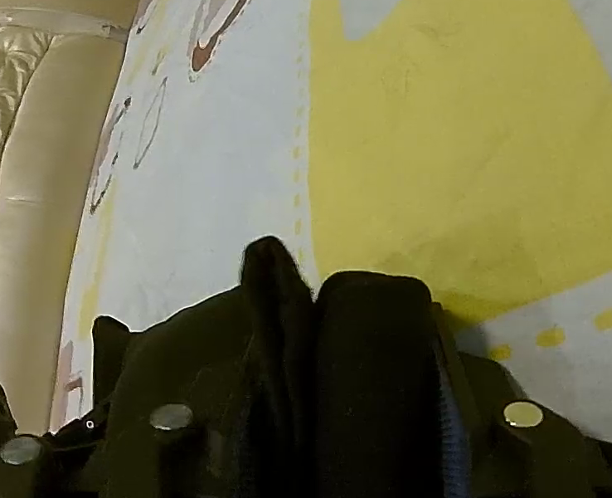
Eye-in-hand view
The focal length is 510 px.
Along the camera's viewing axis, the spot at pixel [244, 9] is 34.2cm out.
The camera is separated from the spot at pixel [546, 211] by 9.3cm.
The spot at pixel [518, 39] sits 10.7cm from the camera.
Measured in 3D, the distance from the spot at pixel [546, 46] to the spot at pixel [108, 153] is 101.2cm.
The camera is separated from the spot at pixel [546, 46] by 9.9cm.
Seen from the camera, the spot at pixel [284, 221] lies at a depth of 19.7cm.
